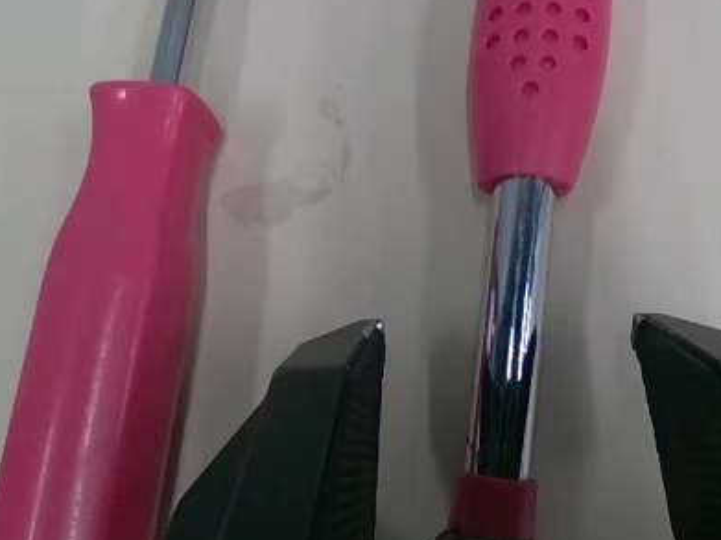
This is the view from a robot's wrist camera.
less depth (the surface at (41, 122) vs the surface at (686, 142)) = surface at (686, 142)
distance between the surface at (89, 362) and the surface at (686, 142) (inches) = 4
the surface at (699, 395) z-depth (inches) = 3
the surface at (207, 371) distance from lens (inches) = 5
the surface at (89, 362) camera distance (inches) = 4
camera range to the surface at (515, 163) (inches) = 4
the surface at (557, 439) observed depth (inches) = 4
